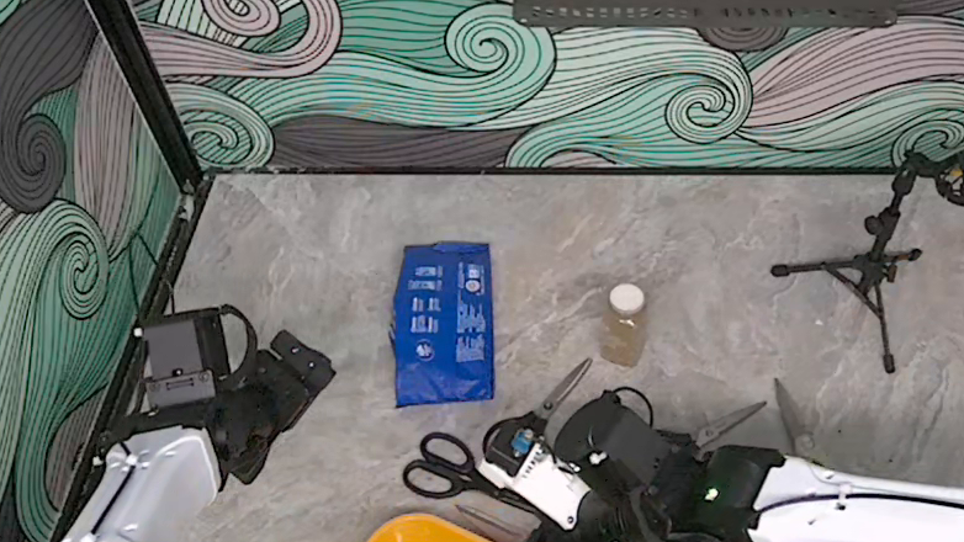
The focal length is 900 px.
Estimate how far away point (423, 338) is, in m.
1.025
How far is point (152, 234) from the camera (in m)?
1.196
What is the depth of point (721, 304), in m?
1.099
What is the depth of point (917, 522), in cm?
51.2
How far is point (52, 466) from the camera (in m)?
0.965
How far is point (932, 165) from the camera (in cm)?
92.0
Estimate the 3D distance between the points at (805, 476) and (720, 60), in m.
0.696
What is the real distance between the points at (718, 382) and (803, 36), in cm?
44.7
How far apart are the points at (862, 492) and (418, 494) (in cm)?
52.8
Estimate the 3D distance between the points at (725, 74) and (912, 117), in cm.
27.2
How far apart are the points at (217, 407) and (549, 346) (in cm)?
45.0
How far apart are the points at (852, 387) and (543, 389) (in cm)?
35.3
